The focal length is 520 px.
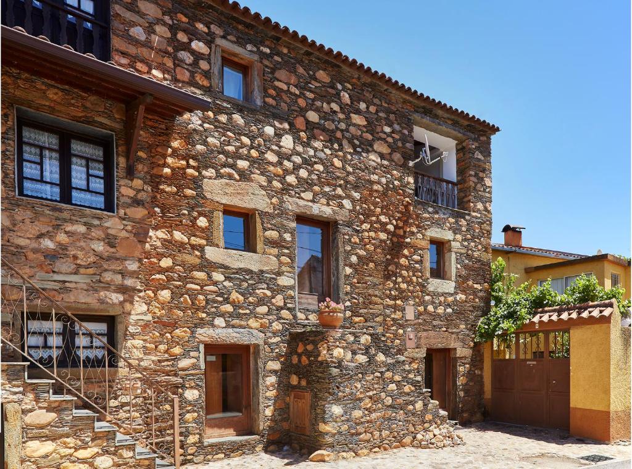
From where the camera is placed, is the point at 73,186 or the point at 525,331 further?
the point at 525,331

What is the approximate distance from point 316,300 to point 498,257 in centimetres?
667

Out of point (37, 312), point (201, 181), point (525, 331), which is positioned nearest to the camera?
point (37, 312)

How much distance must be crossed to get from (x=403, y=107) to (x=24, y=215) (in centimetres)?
714

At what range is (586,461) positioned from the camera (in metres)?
7.61

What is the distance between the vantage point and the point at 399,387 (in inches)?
336

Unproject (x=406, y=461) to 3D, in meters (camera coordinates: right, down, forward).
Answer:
(1.29, 3.24, 7.37)

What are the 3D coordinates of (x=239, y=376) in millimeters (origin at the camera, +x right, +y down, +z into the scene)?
(-1132, 2087, 7629)

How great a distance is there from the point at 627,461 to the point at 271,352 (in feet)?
18.0

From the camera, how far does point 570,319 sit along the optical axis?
31.7 feet

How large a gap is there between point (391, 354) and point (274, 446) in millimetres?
2335

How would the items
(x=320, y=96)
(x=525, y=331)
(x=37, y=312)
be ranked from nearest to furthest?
(x=37, y=312) → (x=320, y=96) → (x=525, y=331)

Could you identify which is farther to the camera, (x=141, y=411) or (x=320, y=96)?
(x=320, y=96)

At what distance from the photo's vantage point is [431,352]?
10656 mm

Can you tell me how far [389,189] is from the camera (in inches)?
386

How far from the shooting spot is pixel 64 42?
6258 mm

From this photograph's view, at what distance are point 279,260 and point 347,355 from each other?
1776 mm

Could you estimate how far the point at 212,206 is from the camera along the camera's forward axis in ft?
24.2

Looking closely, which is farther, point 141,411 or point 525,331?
point 525,331

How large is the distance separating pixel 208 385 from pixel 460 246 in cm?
636

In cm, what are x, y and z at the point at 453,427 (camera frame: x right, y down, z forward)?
(253, 355, 952)

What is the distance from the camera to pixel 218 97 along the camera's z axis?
25.0ft

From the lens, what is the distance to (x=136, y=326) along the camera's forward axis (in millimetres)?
6496
